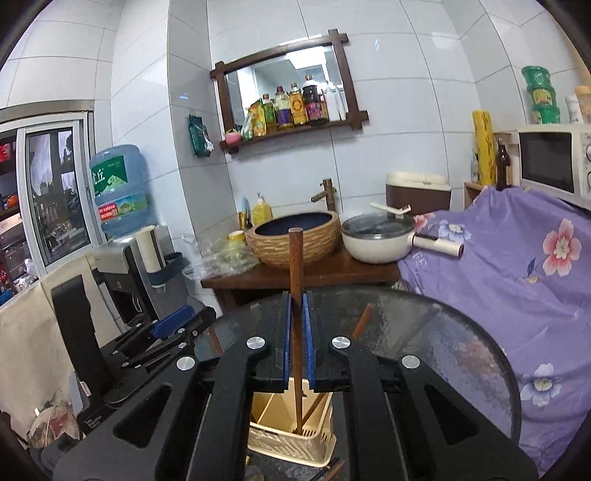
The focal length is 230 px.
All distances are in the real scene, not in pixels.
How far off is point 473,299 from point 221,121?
139.5cm

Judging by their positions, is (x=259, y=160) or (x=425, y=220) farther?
(x=259, y=160)

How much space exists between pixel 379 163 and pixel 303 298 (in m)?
1.076

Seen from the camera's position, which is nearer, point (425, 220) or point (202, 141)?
point (425, 220)

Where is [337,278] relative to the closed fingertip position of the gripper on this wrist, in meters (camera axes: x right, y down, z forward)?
(0.140, 0.094, 0.617)

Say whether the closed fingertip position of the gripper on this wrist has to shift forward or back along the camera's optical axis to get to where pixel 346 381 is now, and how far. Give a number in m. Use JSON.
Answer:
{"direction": "back", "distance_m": 0.064}

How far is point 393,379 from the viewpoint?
6.2 cm

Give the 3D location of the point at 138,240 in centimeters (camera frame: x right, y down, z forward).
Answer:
(-60.0, 0.6, 72.3)

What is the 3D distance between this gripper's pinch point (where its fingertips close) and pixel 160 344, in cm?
12.2

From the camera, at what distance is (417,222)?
764 mm

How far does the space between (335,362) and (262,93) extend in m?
1.285

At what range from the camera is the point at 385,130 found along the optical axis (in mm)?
962

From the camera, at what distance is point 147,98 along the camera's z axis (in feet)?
2.462

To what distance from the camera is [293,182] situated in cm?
115.8

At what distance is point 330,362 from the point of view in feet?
0.238

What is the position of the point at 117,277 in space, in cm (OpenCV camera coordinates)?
(-76.8, 16.5, 75.1)

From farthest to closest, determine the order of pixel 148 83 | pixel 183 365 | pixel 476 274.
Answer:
pixel 148 83
pixel 476 274
pixel 183 365

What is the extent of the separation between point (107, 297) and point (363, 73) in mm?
1702

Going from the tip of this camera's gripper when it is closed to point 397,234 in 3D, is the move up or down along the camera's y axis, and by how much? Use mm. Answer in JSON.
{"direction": "up", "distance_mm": 52}

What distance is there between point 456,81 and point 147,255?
1.688 meters

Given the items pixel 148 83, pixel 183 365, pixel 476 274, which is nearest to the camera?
pixel 183 365

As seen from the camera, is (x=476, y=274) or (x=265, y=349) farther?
(x=476, y=274)

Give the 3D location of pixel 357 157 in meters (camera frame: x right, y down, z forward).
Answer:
(0.308, -0.401, 1.041)

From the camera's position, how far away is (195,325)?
18.7 cm

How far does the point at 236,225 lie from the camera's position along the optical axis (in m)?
1.269

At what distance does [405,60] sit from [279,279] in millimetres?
1233

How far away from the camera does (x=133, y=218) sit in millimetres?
786
